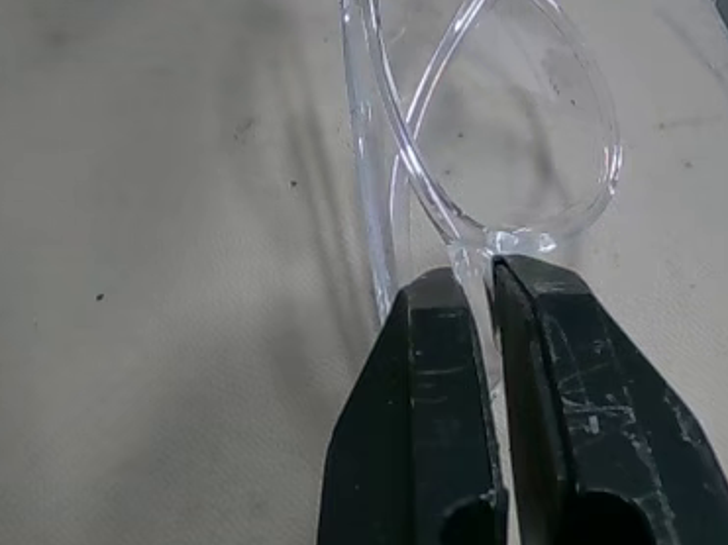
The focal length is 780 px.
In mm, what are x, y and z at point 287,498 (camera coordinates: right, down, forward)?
(-11, 34, 121)

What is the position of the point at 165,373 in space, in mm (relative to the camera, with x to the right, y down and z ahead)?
(-31, 16, 126)

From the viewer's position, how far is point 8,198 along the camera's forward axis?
0.439ft

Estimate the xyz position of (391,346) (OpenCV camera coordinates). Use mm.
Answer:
(3, 7, 79)

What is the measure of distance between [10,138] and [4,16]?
1.05 inches

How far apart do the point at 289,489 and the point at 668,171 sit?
8.9 cm

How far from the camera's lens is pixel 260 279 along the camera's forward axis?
132mm

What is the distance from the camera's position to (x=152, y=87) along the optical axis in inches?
5.61

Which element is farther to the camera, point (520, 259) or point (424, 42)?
point (424, 42)

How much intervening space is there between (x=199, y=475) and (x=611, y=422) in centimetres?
7.4

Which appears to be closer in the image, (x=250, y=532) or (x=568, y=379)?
(x=568, y=379)

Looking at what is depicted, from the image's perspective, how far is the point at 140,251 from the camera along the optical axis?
13.2 cm

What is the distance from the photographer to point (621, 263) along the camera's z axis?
137mm

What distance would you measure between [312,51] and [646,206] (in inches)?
2.74

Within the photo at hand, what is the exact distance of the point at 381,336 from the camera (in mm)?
82

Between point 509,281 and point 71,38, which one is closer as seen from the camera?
point 509,281

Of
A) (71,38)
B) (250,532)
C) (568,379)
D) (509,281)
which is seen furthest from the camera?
(71,38)

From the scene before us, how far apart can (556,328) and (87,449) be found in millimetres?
79

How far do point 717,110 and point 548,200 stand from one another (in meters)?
0.042

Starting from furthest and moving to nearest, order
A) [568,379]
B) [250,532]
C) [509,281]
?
1. [250,532]
2. [509,281]
3. [568,379]

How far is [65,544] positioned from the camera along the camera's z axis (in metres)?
0.118

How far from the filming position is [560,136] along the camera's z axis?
0.145m

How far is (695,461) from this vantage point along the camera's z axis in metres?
0.064
